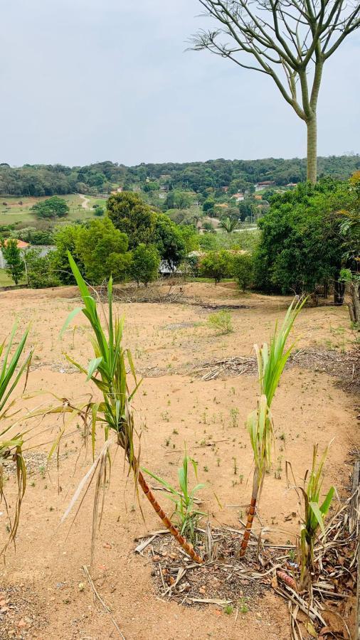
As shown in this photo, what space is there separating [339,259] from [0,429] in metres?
9.93

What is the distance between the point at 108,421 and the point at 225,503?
2.21m

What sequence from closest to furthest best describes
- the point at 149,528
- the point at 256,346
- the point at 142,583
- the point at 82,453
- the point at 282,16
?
1. the point at 256,346
2. the point at 142,583
3. the point at 149,528
4. the point at 82,453
5. the point at 282,16

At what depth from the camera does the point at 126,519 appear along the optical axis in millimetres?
3771

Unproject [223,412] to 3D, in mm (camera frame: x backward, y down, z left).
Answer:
(-6258, 1254, -596)

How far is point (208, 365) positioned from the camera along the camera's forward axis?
8.26 m

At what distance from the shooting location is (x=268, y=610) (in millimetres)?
2723

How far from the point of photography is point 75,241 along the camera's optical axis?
66.1ft

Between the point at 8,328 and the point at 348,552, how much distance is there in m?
11.5

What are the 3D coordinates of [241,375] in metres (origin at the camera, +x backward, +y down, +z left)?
(-7.61, 0.92, -1.02)

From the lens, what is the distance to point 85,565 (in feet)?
10.3

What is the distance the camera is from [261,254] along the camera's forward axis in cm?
1486

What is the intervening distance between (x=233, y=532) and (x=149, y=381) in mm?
4385

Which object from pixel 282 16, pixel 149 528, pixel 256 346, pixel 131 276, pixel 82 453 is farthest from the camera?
pixel 131 276

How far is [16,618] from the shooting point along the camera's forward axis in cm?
272

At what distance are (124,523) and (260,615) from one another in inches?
54.5

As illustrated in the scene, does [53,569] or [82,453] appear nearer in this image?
[53,569]

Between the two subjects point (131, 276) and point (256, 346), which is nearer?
point (256, 346)

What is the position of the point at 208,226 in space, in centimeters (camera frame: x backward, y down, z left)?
(-5131, -1044, -314)

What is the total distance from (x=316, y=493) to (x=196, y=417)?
3618mm

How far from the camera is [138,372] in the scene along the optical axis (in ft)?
26.6

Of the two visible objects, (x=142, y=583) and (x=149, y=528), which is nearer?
(x=142, y=583)

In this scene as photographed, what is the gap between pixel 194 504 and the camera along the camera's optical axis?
155 inches
